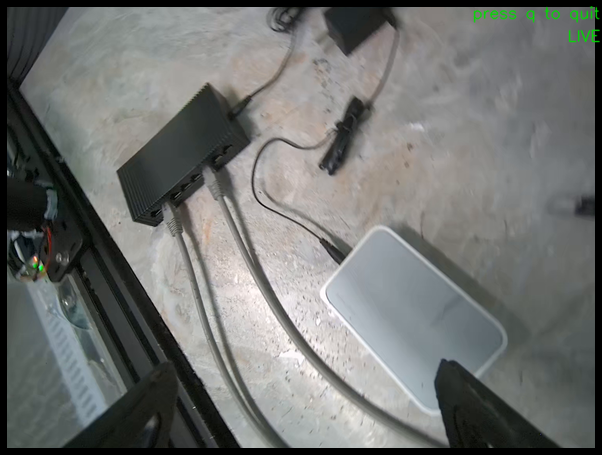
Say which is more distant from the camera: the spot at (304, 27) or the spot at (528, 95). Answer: Probably the spot at (304, 27).
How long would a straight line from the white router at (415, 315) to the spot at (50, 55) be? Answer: approx 63.9 cm
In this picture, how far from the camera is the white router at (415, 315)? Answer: I'd say 18.2 cm.
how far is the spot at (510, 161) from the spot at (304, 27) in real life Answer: I'd say 22.2 cm.
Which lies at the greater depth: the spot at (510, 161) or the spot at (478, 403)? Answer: That's the spot at (510, 161).
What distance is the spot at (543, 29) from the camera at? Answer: The depth is 19.0 cm.
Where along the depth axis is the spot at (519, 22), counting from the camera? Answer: Looks like 19.6 cm.
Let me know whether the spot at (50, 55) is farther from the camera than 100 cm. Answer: nope
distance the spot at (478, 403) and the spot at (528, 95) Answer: Somewhere around 21.6 cm.
